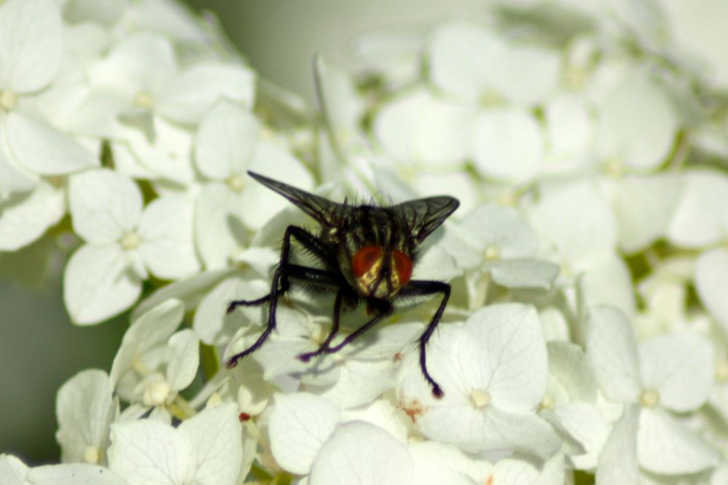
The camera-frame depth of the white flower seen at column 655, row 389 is 0.084 meters.
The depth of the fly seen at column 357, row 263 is 0.077 meters.
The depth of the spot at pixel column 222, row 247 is 0.086 meters.
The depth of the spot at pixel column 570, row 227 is 0.095 meters.
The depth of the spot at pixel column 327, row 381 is 0.074 meters.
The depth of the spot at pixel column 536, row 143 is 0.101 meters.
